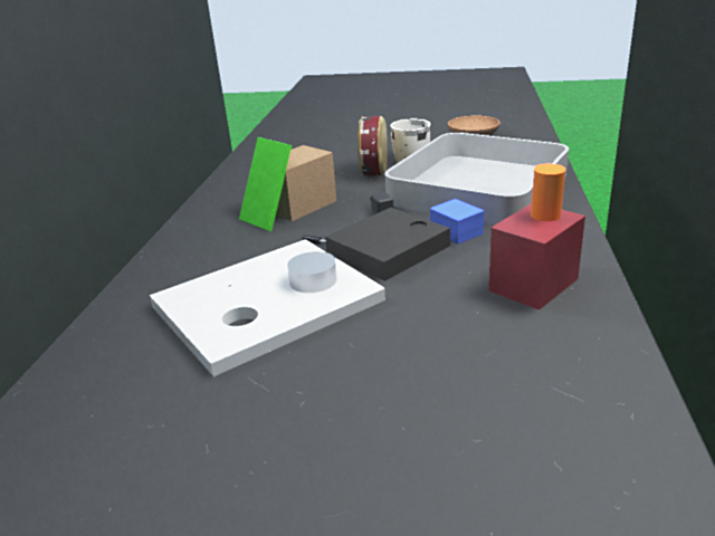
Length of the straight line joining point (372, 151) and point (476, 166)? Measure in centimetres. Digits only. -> 16.3
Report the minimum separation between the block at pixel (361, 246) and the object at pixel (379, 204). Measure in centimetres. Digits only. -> 2.6
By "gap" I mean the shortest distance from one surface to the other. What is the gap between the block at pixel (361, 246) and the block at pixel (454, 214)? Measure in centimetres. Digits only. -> 0.9
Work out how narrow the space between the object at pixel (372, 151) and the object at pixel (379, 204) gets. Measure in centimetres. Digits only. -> 7.8
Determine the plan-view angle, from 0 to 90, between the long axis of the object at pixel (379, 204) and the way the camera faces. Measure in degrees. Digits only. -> 17
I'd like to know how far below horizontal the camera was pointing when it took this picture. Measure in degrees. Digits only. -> 28
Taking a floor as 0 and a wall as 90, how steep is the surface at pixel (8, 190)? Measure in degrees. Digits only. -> 90
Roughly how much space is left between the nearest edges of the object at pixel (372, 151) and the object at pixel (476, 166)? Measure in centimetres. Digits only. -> 3.5
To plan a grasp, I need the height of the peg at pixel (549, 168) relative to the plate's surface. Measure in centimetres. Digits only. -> 4.8
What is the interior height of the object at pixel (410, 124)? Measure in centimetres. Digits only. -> 5.0
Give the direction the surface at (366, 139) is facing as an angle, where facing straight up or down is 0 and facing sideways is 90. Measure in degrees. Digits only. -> 58
